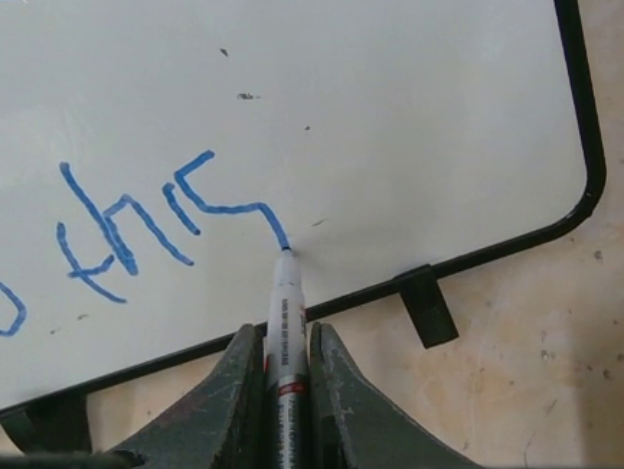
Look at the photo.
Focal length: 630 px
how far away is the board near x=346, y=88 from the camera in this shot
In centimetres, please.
Approx. 17.2 cm.

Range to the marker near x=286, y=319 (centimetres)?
Approx. 14.5 cm.

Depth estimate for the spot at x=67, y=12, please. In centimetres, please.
Approx. 16.5 cm.

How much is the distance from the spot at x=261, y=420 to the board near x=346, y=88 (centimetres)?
Approx. 10.6 cm.

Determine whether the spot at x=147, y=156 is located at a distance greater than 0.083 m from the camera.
Yes.

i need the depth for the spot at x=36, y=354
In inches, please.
Approx. 9.0 in.

